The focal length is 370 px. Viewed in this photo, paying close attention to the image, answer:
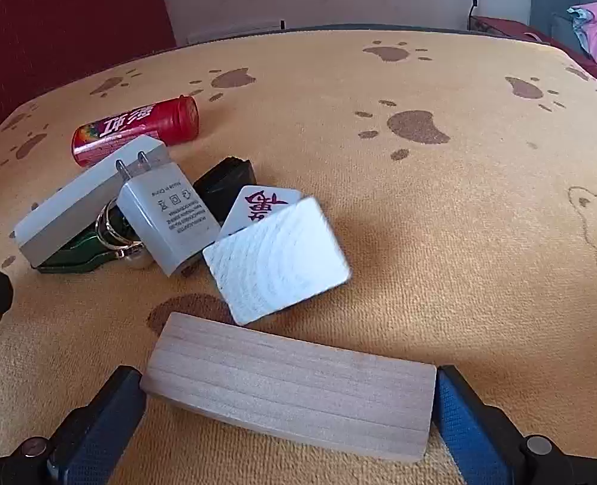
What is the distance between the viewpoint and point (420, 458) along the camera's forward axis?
3.44 inches

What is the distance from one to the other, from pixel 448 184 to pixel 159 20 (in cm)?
138.3

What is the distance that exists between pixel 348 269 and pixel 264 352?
37 millimetres

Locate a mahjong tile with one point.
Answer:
(260, 206)

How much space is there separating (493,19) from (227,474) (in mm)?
1661

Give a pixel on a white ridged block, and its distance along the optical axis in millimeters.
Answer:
[278,260], 121 millimeters

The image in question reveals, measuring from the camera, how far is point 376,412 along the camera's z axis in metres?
0.10

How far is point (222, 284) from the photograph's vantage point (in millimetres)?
123

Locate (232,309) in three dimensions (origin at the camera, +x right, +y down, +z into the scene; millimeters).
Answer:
(-23, 23, 123)

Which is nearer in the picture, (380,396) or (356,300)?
(380,396)

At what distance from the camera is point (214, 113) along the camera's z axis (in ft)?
0.85

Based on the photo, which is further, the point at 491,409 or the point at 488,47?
the point at 488,47

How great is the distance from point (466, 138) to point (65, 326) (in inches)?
9.89

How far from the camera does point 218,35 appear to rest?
4.416 ft

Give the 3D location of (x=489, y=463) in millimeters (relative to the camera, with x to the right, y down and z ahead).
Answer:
(45, 50, 66)

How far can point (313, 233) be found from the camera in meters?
0.12

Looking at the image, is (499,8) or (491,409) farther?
(499,8)

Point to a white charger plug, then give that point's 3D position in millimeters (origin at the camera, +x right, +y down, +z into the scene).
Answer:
[167, 218], at (-53, -10, 144)

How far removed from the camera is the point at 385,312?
0.14 m

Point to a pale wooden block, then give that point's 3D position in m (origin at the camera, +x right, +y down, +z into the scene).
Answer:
[290, 391], at (-0.002, 0.043, 0.102)

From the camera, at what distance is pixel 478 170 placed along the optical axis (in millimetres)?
190
